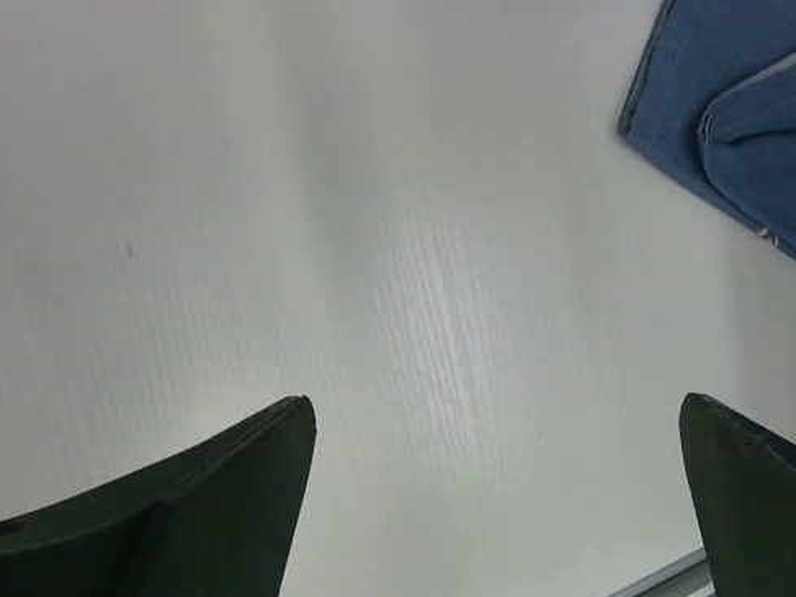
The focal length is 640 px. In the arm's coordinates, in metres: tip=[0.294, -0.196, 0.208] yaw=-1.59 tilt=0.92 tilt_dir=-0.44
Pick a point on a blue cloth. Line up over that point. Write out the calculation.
Blue cloth: pixel (793, 85)
Going straight down, the gripper lands at: (320, 348)
Offset right in the picture ≈ 0.322 m
Offset up in the picture ≈ 0.169 m
Picture right, in the arm's axes = (cos(yaw), sin(yaw)) = (cos(-1.59), sin(-1.59)) = (-0.019, -1.000)
Picture up, in the arm's axes = (-sin(yaw), cos(yaw)) = (1.000, -0.019)
Move = offset right * picture right + offset up * picture up = 0.322 * (-0.019, -1.000) + 0.169 * (1.000, -0.019) = (0.163, -0.325) m
Target = tip + move = (0.294, -0.196) + (0.163, -0.325) = (0.457, -0.521) m
Distance to move = sqrt(0.163^2 + (-0.325)^2) = 0.364 m
Lined up before the move (within 0.02 m)? 0.364 >= 0.02, so no
